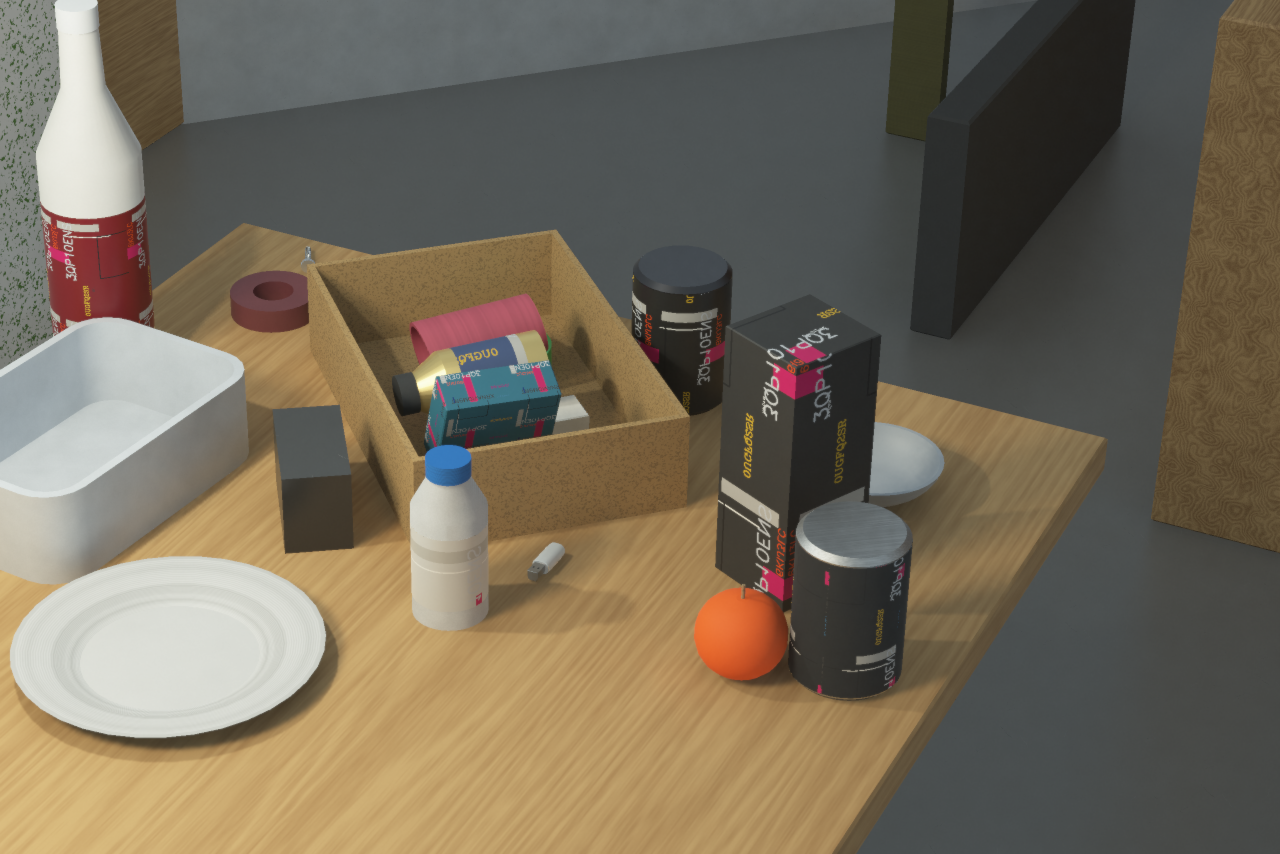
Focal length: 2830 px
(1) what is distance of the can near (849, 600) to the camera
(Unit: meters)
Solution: Approximately 1.77 metres.
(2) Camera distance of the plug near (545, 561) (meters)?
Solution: Approximately 1.93 metres.
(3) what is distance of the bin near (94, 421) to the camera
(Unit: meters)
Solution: Approximately 2.09 metres.
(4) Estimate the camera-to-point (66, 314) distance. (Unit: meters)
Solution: Approximately 2.10 metres.
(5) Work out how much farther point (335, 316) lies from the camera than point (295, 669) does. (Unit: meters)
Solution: Approximately 0.27 metres.
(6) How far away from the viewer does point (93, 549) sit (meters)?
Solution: Approximately 1.92 metres.
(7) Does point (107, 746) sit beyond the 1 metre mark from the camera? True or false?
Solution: True.
